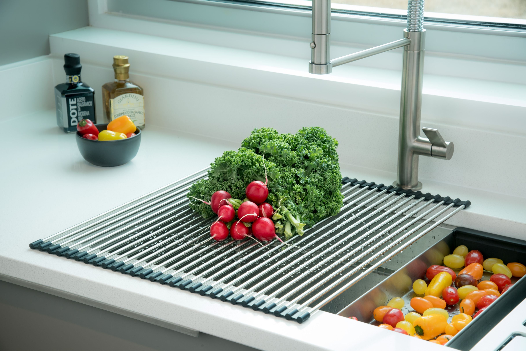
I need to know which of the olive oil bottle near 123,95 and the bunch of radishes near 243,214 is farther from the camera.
the olive oil bottle
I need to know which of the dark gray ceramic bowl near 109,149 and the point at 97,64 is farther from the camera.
the point at 97,64
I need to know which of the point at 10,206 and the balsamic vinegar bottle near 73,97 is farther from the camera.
the balsamic vinegar bottle near 73,97
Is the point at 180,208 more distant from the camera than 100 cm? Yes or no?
yes
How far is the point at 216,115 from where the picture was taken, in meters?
about 2.053 m
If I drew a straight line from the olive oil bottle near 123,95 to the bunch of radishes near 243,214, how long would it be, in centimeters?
about 58.8 cm
